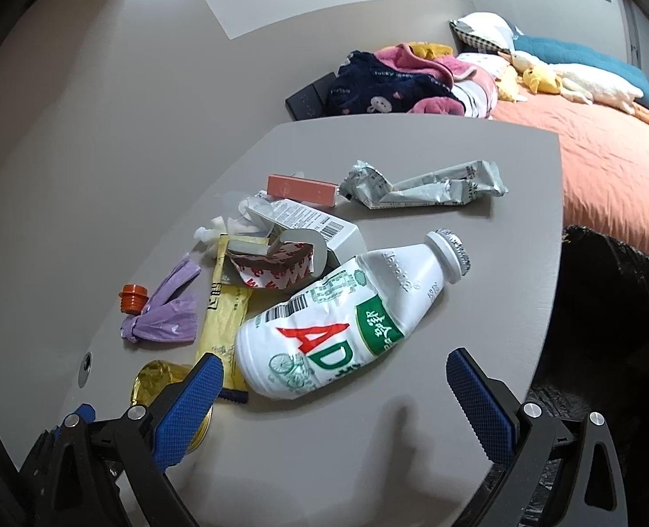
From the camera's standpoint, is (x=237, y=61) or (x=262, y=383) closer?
(x=262, y=383)

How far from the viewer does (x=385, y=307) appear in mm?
134

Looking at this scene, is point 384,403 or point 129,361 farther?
point 129,361

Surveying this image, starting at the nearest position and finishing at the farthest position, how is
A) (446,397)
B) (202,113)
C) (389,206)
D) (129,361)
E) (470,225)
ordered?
(446,397) → (470,225) → (389,206) → (129,361) → (202,113)

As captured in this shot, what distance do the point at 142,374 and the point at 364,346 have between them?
7.26 inches

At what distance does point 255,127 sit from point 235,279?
1.287 ft

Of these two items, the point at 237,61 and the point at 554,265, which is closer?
the point at 554,265

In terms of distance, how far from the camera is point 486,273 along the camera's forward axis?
0.151m

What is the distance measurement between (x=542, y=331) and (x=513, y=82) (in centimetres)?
132.3

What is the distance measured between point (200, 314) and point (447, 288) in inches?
8.38

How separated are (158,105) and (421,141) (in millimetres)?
390

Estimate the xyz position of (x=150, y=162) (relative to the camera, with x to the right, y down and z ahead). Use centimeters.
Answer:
(-27.4, -16.2, 34.1)

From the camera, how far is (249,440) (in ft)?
0.470

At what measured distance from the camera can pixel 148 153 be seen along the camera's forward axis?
1.093ft

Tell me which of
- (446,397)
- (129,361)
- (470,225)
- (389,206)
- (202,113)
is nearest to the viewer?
(446,397)

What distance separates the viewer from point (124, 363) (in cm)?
24.4

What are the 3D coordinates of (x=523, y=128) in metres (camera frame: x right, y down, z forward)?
(0.227, -0.162, 0.221)

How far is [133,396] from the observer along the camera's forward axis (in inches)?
6.43

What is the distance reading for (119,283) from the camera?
0.351 meters

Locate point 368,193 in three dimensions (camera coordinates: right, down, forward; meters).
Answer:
(0.035, -0.057, 0.212)

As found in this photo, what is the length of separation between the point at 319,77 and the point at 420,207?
510 mm

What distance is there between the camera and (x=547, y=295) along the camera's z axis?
0.405 ft

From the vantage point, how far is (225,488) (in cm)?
12.5
